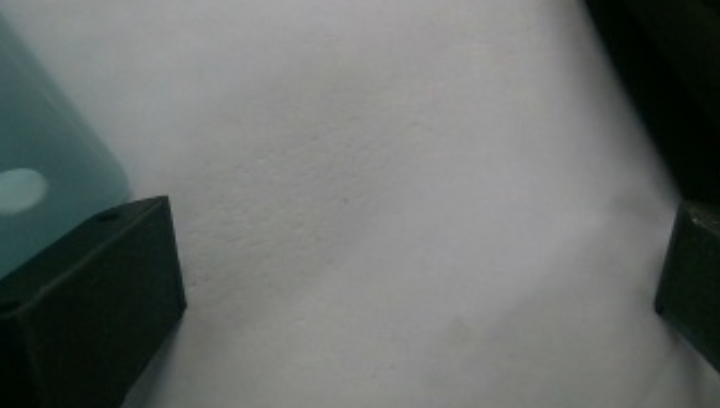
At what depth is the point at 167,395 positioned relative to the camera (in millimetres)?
91

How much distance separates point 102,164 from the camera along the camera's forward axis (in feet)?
0.33

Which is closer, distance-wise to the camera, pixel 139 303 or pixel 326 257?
pixel 139 303

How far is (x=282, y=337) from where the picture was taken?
9.5cm

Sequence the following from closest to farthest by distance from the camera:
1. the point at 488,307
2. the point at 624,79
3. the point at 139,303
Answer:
1. the point at 139,303
2. the point at 488,307
3. the point at 624,79

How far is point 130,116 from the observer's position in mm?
119

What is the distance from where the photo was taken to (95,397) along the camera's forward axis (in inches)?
2.61

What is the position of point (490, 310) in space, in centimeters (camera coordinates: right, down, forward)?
(2.6, 2.1, 9.6)

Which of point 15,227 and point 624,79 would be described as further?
point 624,79

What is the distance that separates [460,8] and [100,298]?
0.358 ft

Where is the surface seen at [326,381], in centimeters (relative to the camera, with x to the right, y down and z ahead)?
(-0.6, 3.3, 9.1)

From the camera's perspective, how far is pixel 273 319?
0.10m

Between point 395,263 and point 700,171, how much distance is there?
0.07 m

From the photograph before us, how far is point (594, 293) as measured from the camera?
0.10 metres

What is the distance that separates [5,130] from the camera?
0.08m

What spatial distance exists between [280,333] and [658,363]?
0.238ft

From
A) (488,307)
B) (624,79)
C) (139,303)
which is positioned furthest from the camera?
(624,79)

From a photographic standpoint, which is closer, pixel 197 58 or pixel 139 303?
pixel 139 303

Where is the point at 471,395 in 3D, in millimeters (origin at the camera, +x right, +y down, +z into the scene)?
(21, 35, 89)

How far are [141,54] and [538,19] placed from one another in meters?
0.10

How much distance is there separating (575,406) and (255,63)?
0.10 meters

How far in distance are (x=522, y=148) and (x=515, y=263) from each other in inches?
1.11

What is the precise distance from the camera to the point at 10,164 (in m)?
0.08
